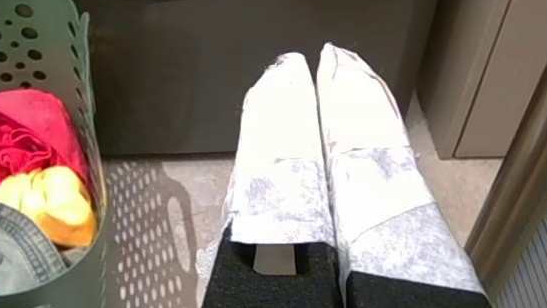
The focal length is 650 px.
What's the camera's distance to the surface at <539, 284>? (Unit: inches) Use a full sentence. The surface at <539, 284> lies at roughly 19 in from the camera.
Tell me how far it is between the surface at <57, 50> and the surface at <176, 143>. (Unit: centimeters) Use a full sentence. The surface at <57, 50> and the surface at <176, 143> sit about 22 cm from each other.
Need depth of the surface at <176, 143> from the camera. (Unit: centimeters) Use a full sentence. Seen from the camera, the surface at <176, 143> lies at a depth of 86 cm.
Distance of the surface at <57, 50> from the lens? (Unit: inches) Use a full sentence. Seen from the camera, the surface at <57, 50> lies at a depth of 27 in.
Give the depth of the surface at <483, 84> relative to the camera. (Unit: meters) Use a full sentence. The surface at <483, 84> lies at roughly 0.79 m from the camera.
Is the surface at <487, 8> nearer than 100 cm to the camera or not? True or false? true
